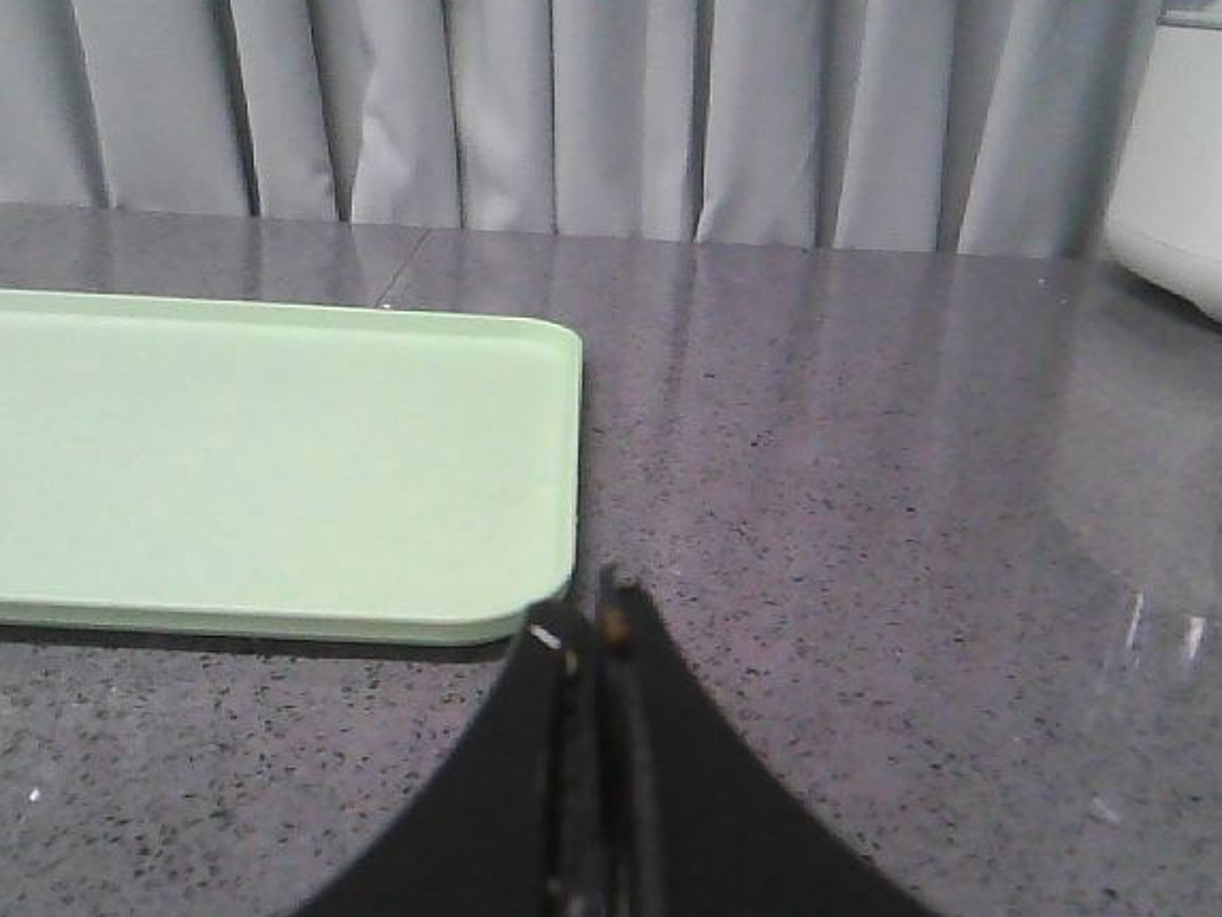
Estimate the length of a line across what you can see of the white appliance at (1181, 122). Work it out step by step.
Physical size ≈ 14.6 cm
Opposite edges: (1181, 28), (1181, 295)
Apparent size = 295 - 28 = 267 px
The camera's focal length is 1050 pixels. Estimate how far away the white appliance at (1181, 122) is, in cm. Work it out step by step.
Depth = focal length * physical size / apparent size = 1050 * 14.6 / 267 = 57.4 cm
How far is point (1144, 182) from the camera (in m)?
0.609
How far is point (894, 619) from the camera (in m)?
0.308
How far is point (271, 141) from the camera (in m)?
0.740
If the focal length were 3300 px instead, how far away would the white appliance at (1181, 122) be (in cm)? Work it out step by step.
Depth = focal length * physical size / apparent size = 3300 * 14.6 / 267 = 180.4 cm
